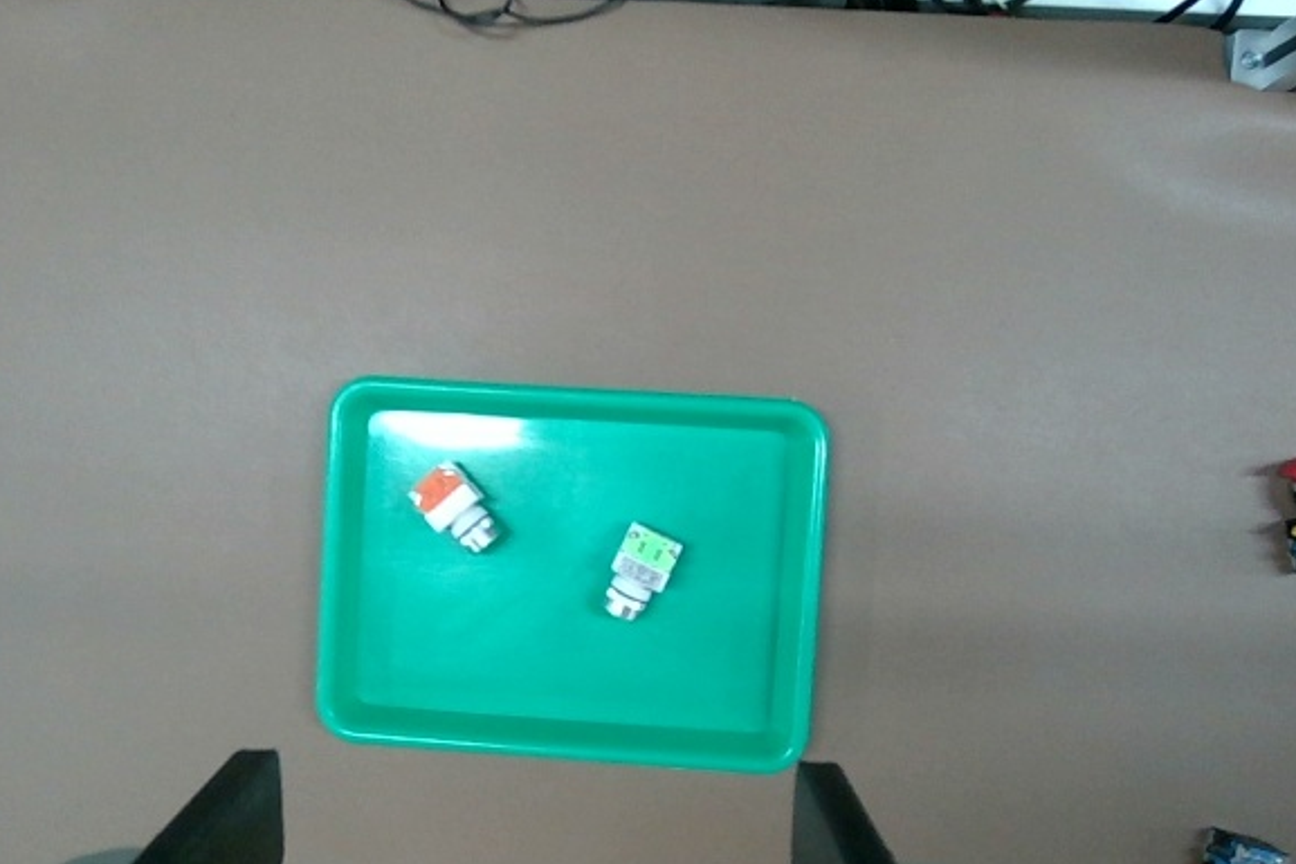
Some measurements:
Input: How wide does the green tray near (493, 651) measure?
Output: 0.335m
